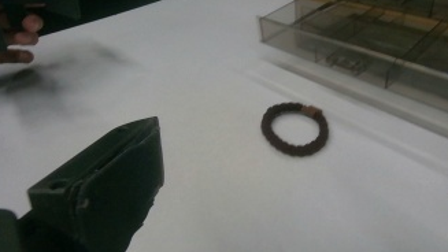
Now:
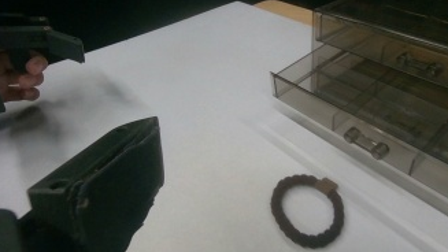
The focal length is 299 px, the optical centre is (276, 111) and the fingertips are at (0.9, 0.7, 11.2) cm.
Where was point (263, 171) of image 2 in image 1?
[253, 105]
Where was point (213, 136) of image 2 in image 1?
[205, 83]
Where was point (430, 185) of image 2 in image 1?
[405, 93]
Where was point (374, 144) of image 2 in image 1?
[353, 63]
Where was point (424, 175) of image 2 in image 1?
[400, 86]
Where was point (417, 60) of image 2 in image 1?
out of view
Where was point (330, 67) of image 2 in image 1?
[315, 18]
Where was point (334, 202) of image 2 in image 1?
[319, 121]
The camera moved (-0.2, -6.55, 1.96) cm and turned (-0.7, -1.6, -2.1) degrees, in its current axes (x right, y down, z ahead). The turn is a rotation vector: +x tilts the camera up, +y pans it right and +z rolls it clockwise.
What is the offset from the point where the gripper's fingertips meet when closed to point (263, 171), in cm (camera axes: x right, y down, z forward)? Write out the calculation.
In image 1: (253, 105)
Lens distortion: small
With the camera's turn undone = (253, 105) rotated by (0.7, 1.6, 2.1) degrees = (262, 101)
Parallax in y = 101 - 171 = -70 px
Pixels from centre = 101 - 111 = -10 px
Depth = (focal length × move down - pixels from centre × move ahead) / parallax = (299 × (-6.55) - (-10) × 1.96) / (-70) = (-1958.45 - (-19.6)) / (-70) = -1938.85 / (-70) = 27.7 cm
Right of the camera = (x - centre x) × depth / focal length = (263 - 276) × 27.7 / 299 = -1.2 cm
Down from the camera = (y - centre y) × depth / focal length = (171 - 111) × 27.7 / 299 = 5.6 cm
From the fingertips = (right, down, depth) - fingertips = (-1.2, 5.6, 27.7) - (0.9, 0.7, 11.2) = (-2.1, 4.9, 16.5) cm
Between the fingers? no
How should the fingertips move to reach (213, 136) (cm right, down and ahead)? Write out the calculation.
In image 1: (205, 83)
Lens distortion: small
With the camera's turn undone = (205, 83) rotated by (0.7, 1.6, 2.1) degrees = (215, 77)
Parallax in y = 77 - 136 = -59 px
Pixels from centre = 77 - 111 = -34 px
Depth = (focal length × move down - pixels from centre × move ahead) / parallax = (299 × (-6.55) - (-34) × 1.96) / (-59) = (-1958.45 - (-66.64)) / (-59) = -1891.81 / (-59) = 32.1 cm
Right of the camera = (x - centre x) × depth / focal length = (213 - 276) × 32.1 / 299 = -6.8 cm
Down from the camera = (y - centre y) × depth / focal length = (136 - 111) × 32.1 / 299 = 2.7 cm
From the fingertips = (right, down, depth) - fingertips = (-6.8, 2.7, 32.1) - (0.9, 0.7, 11.2) = (-7.7, 2.0, 20.9) cm
Between the fingers? no
